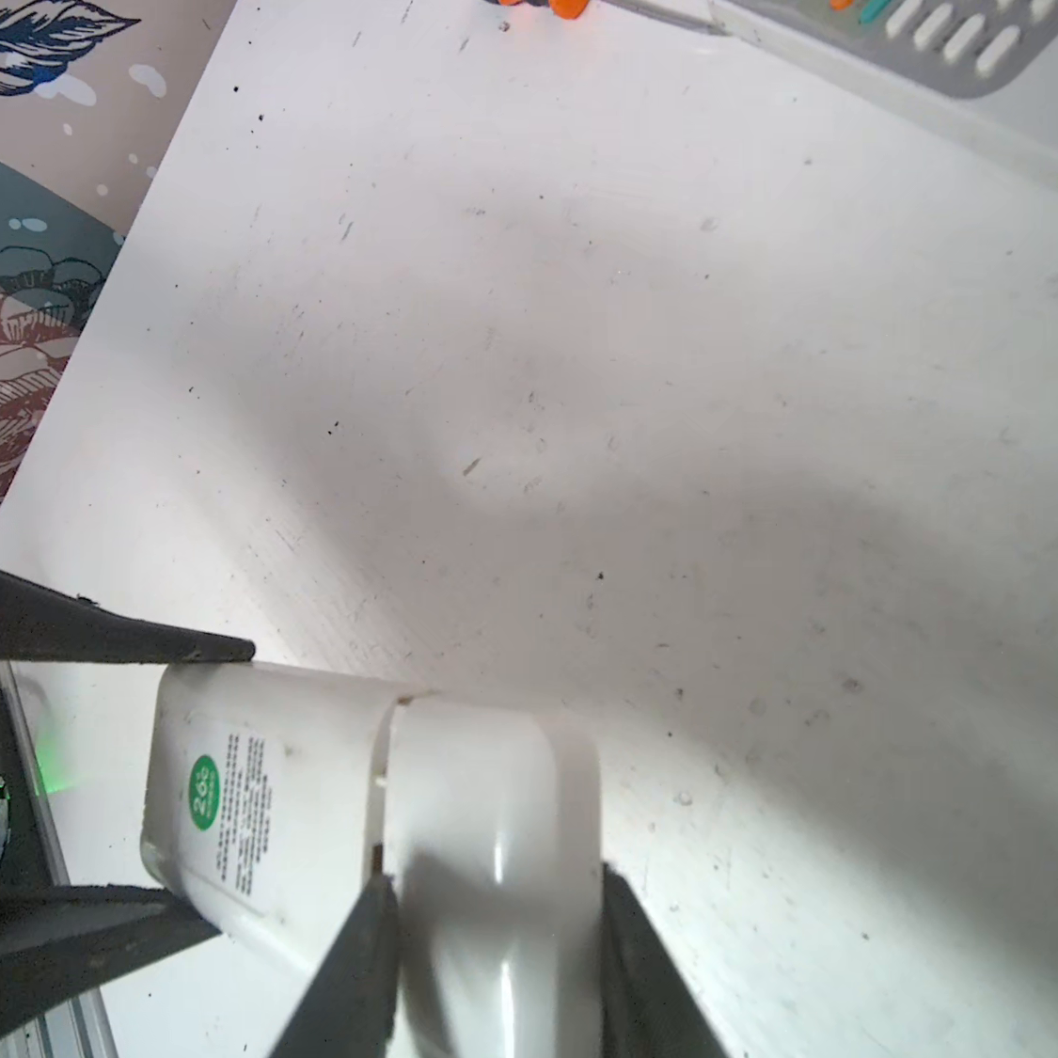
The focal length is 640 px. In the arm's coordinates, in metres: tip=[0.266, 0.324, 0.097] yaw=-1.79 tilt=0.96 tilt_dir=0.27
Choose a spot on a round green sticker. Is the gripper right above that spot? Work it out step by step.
Round green sticker: at (203, 781)
Going straight down, the gripper lands at: (491, 905)
Offset right in the image ≈ -0.078 m
Offset up in the image ≈ 0.016 m
Image right, in the arm's axes = (cos(yaw), sin(yaw)) = (cos(-1.79), sin(-1.79)) = (-0.217, -0.976)
Image up, in the arm's axes = (-sin(yaw), cos(yaw)) = (0.976, -0.217)
Move = offset right × image right + offset up × image up = -0.078 × (-0.217, -0.976) + 0.016 × (0.976, -0.217) = (0.033, 0.073) m
Target = tip + move = (0.266, 0.324) + (0.033, 0.073) = (0.299, 0.397) m
Length of the move = √(0.033² + 0.073²) = 0.080 m
Lined up (within 0.02 m)? 0.080 ≥ 0.02, so no
